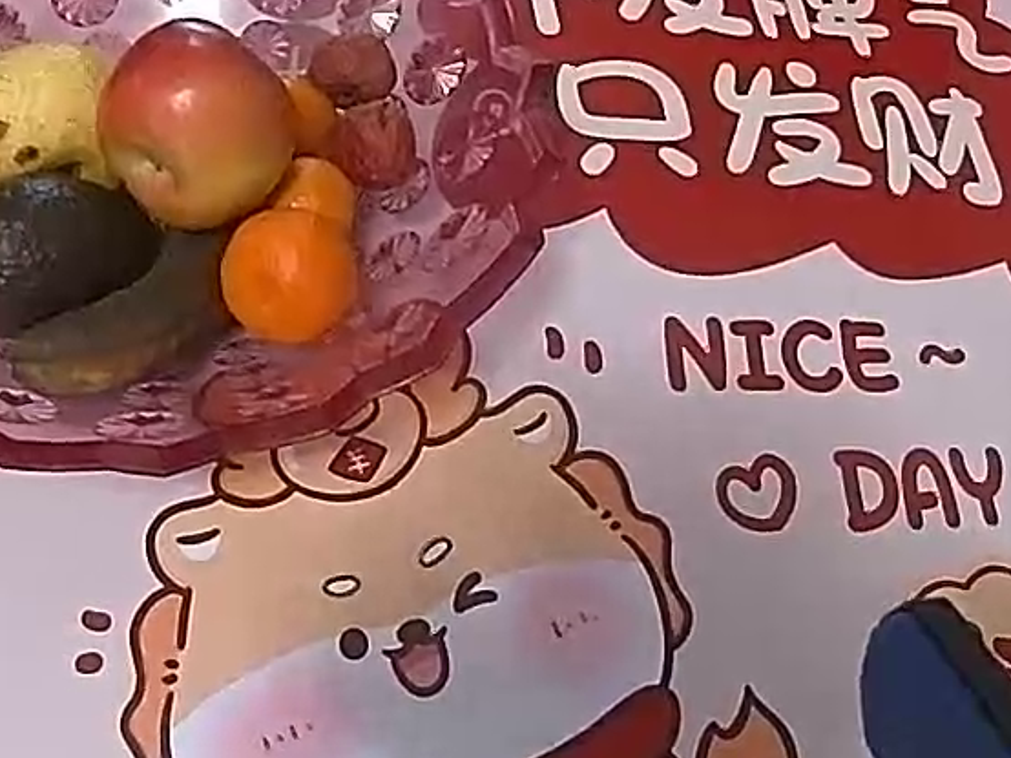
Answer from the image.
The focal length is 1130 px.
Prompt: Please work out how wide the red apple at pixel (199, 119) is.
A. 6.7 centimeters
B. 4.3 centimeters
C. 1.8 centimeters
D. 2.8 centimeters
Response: A. 6.7 centimeters

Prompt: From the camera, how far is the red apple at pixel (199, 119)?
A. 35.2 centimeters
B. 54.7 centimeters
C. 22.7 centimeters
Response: A. 35.2 centimeters

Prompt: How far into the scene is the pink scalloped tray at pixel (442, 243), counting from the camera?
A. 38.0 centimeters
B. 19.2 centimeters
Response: A. 38.0 centimeters

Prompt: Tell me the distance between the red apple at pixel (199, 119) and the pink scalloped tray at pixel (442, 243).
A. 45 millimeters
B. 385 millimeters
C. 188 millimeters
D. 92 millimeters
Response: D. 92 millimeters

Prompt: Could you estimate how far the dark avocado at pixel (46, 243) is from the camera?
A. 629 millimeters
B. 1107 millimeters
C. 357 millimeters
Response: C. 357 millimeters

